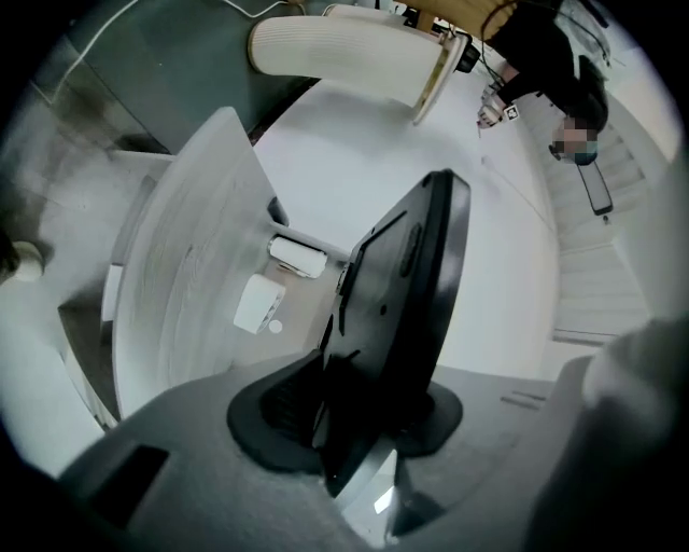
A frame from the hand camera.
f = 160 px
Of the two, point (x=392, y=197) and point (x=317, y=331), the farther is point (x=392, y=197).
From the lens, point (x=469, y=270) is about 26 in away.
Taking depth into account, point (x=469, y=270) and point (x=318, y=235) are 28 in apart.
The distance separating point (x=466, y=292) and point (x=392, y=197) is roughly 22 in.
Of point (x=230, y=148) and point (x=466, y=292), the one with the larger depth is point (x=466, y=292).
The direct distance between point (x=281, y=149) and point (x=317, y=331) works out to 32 in.
